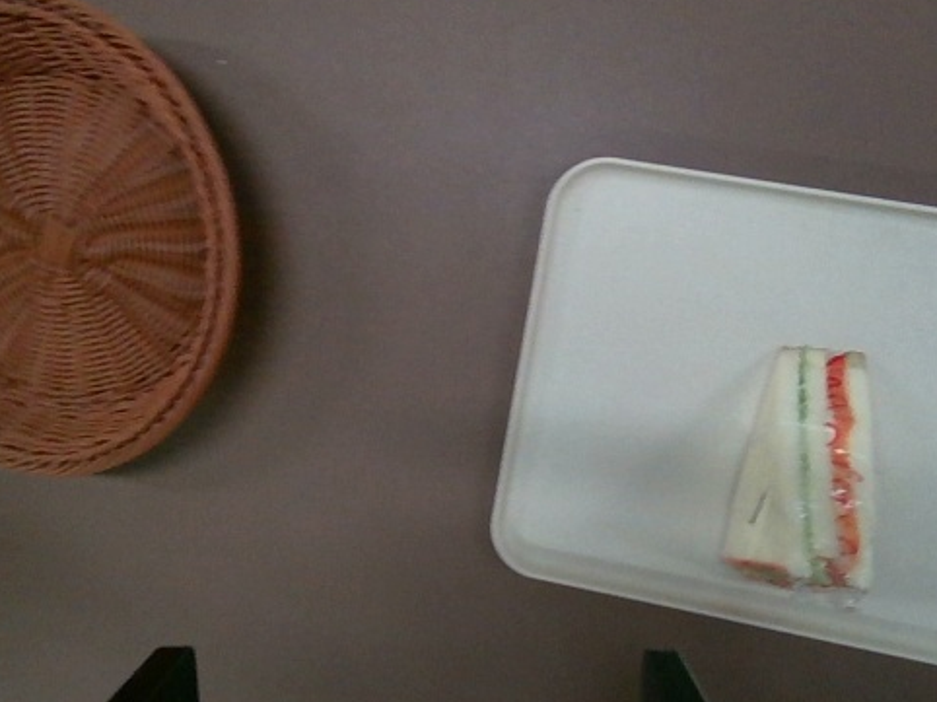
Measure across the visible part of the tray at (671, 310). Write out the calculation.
Real span ~ 26.5 cm
Edges: (789, 632), (853, 197)
Span in pixels = sqrt((853 - 789)**2 + (632 - 197)**2) = 440 px
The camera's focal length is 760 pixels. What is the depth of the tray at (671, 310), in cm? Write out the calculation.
Depth = focal length * real span / span in pixels = 760 * 26.5 / 440 = 45.8 cm
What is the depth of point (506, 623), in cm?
51.1
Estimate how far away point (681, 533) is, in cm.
47.6
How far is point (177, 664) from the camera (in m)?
0.14
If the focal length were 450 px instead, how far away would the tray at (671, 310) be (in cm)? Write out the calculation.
Depth = focal length * real span / span in pixels = 450 * 26.5 / 440 = 27.1 cm
